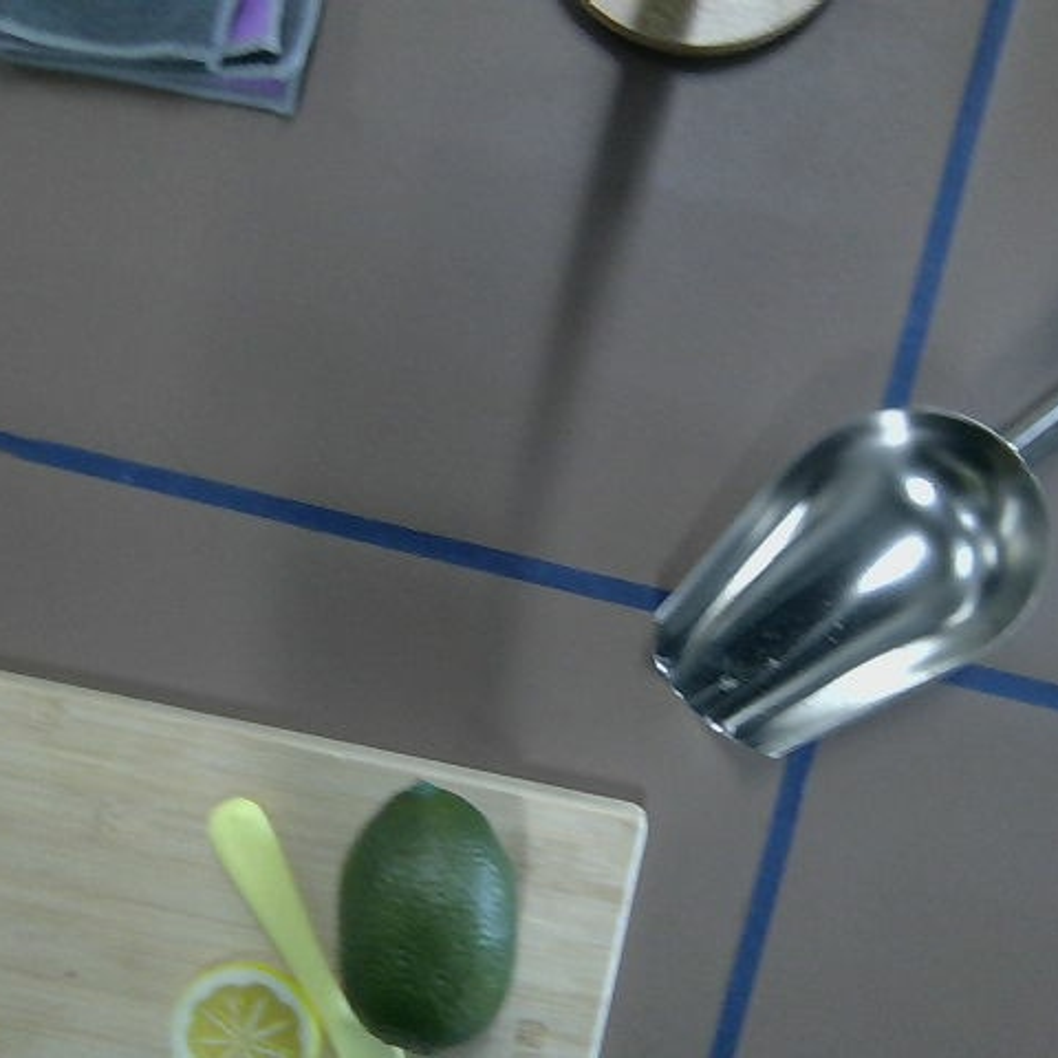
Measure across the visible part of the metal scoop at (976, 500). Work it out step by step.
Actual size ≈ 7.7 cm
Endpoints: (897, 409), (1041, 575)
Apparent size = √((1041 − 897)² + (575 − 409)²) = 220 px
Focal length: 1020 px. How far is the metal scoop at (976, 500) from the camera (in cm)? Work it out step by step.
Distance from the camera = focal length × actual size / apparent size = 1020 × 7.7 / 220 = 35.7 cm
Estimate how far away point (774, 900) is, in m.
0.405
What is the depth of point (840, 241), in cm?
40.2
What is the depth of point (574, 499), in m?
0.406
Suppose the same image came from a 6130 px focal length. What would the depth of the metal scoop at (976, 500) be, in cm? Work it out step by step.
Distance from the camera = focal length × actual size / apparent size = 6130 × 7.7 / 220 = 214.6 cm
